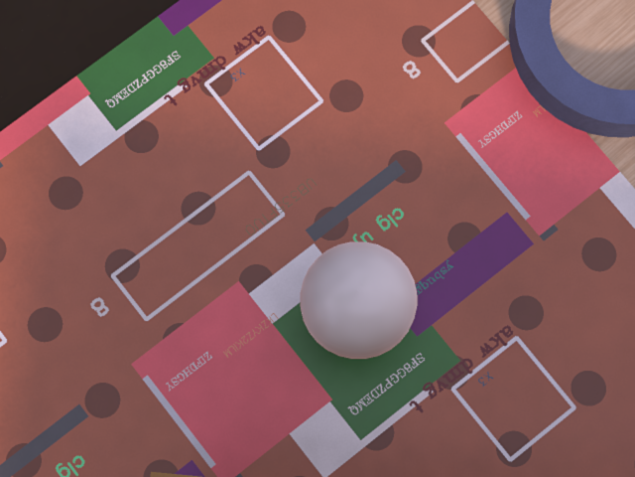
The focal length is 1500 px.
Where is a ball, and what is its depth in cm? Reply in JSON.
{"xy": [358, 300], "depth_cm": 70.0}
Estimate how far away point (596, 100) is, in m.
0.754
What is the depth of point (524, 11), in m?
0.764
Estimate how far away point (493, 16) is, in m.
0.791
